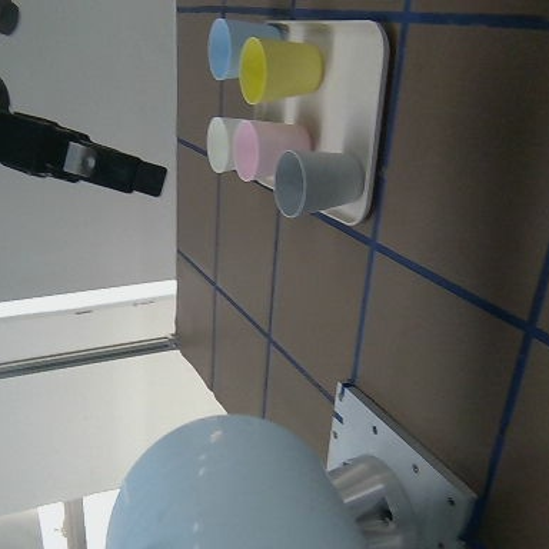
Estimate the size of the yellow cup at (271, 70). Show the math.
True span ≈ 10.2 cm
Edge pixels: (240, 70), (322, 70)
Apparent span = 322 − 240 = 82 px
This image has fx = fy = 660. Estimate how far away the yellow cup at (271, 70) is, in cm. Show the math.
Distance = focal length × true span / apparent span = 660 × 10.2 / 82 = 82.1 cm
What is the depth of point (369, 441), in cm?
82.4
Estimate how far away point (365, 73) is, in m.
0.730
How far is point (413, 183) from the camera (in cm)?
68.5
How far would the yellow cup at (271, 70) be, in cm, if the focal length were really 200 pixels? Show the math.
Distance = focal length × true span / apparent span = 200 × 10.2 / 82 = 24.9 cm
